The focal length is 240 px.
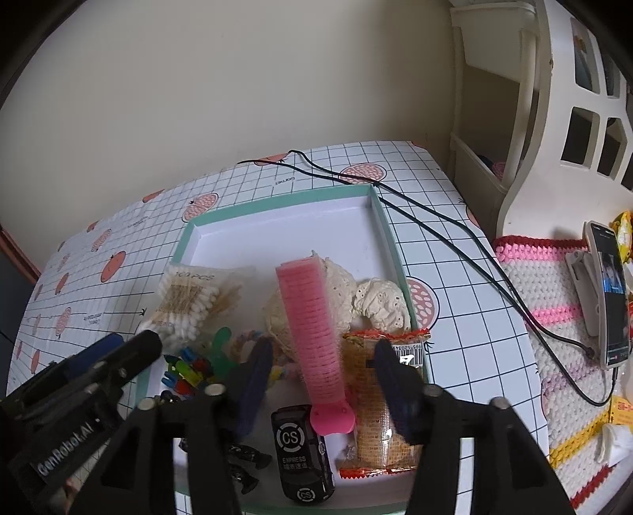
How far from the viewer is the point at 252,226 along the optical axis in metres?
0.283

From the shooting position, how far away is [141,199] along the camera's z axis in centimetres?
43.5

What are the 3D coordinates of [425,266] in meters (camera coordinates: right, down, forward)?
(0.100, -0.012, 0.217)

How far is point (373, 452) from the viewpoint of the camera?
115 millimetres

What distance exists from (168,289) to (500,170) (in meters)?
0.497

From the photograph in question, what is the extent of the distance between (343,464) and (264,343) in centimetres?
10.3

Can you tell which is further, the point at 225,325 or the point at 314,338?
the point at 225,325

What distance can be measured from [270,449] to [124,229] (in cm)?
49.6

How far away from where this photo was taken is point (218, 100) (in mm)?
334

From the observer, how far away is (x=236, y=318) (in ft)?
0.696

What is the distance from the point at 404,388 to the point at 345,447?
0.098 metres

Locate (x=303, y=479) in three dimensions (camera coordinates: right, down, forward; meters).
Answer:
(-0.011, 0.121, 0.110)

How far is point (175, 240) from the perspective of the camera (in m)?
0.310

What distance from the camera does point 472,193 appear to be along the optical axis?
0.363 m

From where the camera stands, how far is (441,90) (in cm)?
30.9

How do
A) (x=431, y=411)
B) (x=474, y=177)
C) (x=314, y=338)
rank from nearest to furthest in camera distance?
(x=431, y=411) → (x=314, y=338) → (x=474, y=177)

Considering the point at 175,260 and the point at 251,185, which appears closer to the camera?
the point at 175,260

